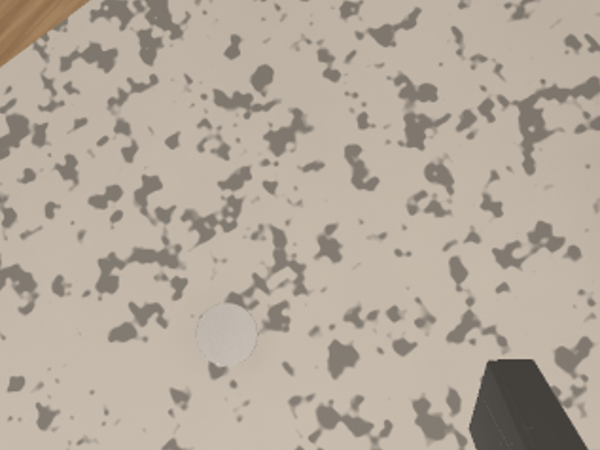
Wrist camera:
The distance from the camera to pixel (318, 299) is 23.6 centimetres.
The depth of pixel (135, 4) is 25.1 centimetres.
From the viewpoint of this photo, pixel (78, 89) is 24.6 centimetres away.
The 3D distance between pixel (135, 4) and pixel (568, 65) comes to 14.9 centimetres.
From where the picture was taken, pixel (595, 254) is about 23.8 centimetres away.
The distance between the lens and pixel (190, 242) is 23.8 centimetres.
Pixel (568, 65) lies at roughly 24.8 centimetres from the camera.
